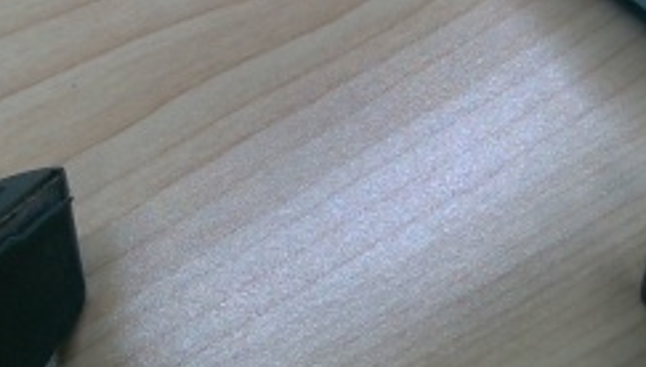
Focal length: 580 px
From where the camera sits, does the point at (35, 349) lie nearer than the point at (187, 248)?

yes

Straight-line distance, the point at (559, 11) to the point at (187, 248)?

9 cm

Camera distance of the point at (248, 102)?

11 cm

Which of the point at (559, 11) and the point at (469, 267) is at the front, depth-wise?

the point at (469, 267)

